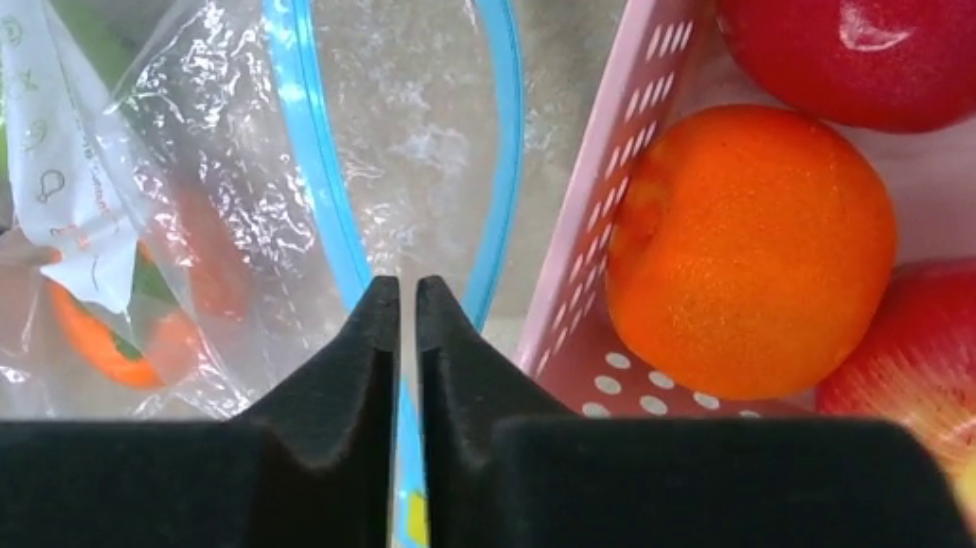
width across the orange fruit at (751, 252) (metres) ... 0.067
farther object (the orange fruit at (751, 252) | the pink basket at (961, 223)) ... pink basket
